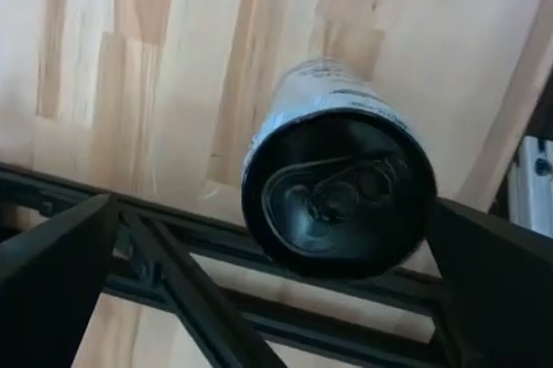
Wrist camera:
How far is the pale can at x=340, y=196 displaced sideways from the gripper fingers (m)? Digits only. Positive means right. +0.02
Still short of the pale can at x=340, y=196 after the jaws advance 0.02 m straight ahead? Write 1 for yes and 0 for no. 0
